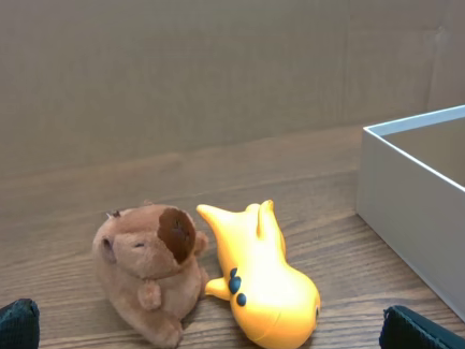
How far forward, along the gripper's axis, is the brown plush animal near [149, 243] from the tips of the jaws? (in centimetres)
13.5 centimetres
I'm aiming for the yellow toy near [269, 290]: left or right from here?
right
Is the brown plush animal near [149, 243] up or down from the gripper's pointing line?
down
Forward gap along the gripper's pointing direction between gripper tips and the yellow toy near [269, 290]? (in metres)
0.114 metres
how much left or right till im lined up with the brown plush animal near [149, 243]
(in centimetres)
4.5 centimetres to the left
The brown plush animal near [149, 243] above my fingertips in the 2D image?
yes
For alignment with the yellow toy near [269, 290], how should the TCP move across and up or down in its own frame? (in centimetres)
3.8 centimetres to the right, 9.1 centimetres down
